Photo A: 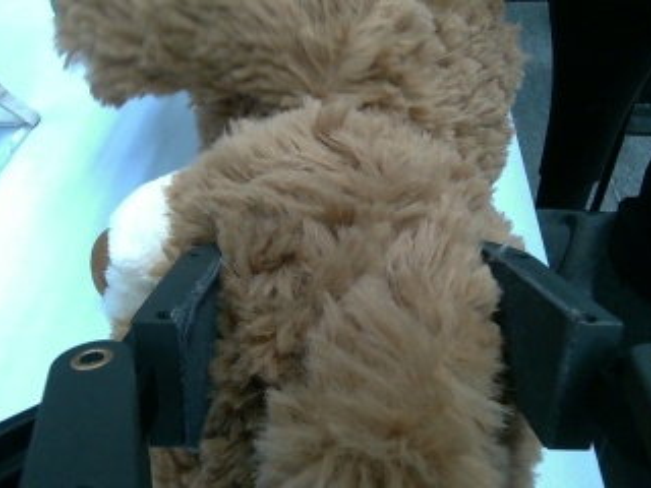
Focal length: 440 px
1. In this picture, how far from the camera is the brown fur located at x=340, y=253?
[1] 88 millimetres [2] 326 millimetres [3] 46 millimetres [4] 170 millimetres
[1]
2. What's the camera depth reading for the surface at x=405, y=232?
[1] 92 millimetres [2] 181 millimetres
[1]
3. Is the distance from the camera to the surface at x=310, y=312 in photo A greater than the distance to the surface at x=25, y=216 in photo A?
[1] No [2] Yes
[1]
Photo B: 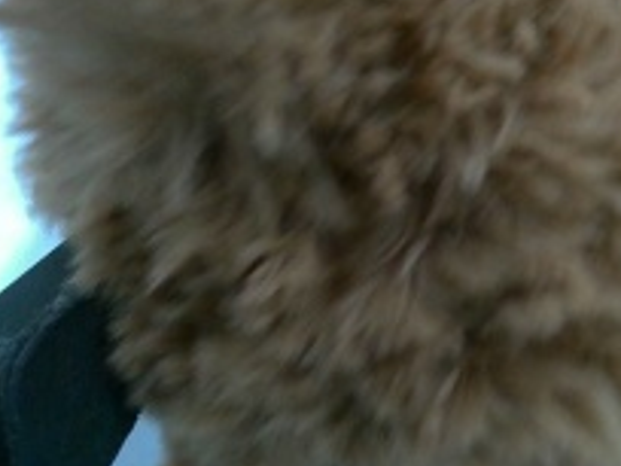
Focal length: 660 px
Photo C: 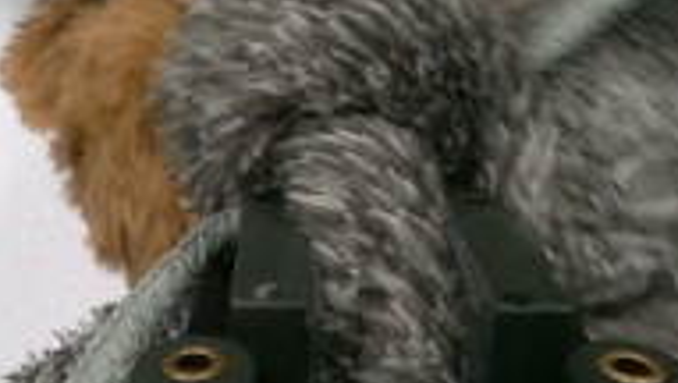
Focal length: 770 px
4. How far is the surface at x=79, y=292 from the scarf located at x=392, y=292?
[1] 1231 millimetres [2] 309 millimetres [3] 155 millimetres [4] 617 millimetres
[3]
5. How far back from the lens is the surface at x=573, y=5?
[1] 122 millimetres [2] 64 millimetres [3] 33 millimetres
[1]
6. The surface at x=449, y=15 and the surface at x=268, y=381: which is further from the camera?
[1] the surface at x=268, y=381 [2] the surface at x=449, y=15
[2]
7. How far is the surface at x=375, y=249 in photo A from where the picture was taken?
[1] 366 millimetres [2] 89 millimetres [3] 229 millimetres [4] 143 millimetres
[2]
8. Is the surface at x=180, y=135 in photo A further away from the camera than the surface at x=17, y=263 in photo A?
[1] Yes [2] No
[1]
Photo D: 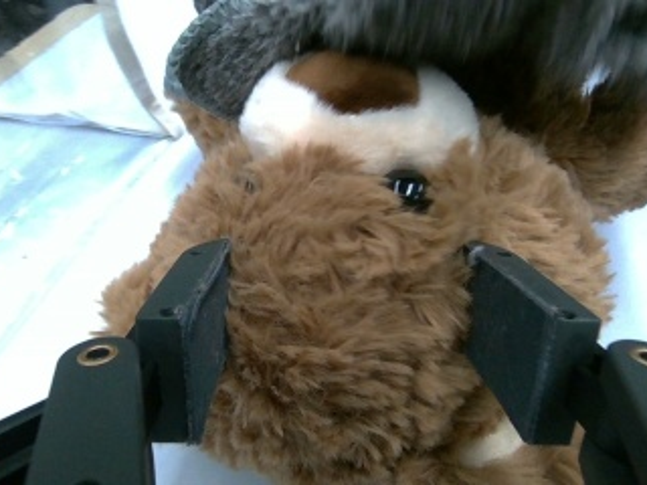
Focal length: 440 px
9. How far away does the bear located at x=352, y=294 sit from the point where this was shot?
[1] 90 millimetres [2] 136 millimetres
[1]
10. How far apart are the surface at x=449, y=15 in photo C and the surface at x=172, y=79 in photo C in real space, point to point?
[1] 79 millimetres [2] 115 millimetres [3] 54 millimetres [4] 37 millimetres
[4]
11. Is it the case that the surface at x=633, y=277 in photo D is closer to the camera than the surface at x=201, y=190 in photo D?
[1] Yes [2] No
[2]
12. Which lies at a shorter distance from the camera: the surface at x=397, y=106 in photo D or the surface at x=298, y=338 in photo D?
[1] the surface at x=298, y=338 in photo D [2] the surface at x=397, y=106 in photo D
[1]
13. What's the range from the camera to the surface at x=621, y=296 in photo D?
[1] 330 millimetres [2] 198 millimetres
[2]
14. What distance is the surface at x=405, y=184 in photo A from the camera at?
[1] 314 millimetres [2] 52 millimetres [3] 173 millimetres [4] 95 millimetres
[4]
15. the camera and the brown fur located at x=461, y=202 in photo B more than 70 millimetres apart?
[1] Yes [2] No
[2]
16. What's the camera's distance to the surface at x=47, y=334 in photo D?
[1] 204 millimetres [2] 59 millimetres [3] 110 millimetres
[1]
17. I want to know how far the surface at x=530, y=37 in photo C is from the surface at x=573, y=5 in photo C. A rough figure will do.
12 millimetres.
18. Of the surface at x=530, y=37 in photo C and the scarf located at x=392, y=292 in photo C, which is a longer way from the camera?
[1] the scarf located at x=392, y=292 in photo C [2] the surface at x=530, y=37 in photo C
[2]
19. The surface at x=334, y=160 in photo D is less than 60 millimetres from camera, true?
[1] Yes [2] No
[2]
